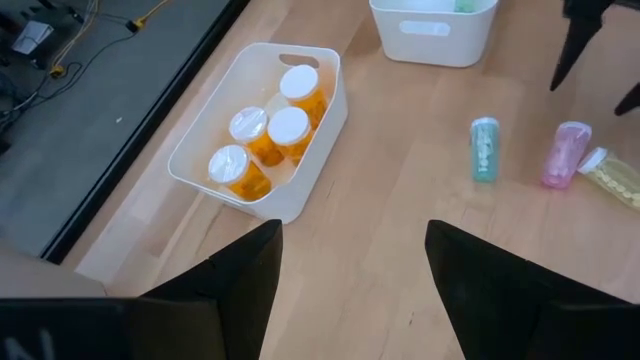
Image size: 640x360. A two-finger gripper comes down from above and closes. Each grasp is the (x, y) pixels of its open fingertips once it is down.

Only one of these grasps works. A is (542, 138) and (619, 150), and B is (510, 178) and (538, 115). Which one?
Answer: A

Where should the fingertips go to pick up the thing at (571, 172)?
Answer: [[536, 153], [617, 172]]

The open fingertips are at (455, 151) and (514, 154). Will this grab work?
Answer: Yes

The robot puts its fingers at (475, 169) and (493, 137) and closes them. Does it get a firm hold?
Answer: No

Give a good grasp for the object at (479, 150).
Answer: [[461, 153], [509, 152]]

